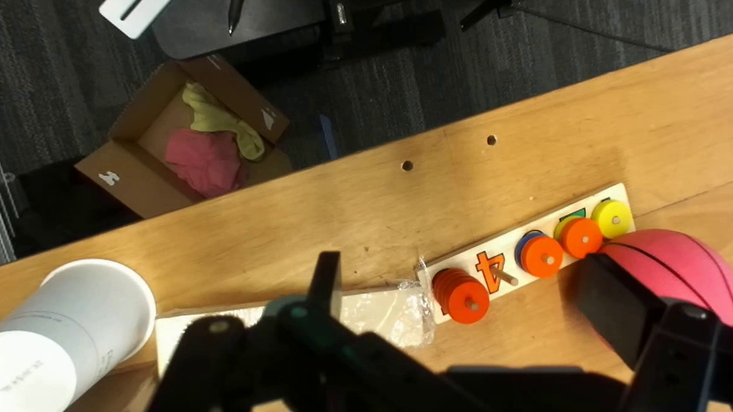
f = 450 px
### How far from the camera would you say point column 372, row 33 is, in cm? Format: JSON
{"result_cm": 122.6}

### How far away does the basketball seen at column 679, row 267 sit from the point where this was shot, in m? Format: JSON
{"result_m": 0.336}

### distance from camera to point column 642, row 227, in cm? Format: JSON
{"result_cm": 44.0}

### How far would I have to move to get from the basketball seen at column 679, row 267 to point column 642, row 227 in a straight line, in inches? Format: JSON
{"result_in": 4.4}

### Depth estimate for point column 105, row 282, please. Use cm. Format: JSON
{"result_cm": 33.5}

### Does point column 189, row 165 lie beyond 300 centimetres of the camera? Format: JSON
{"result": false}

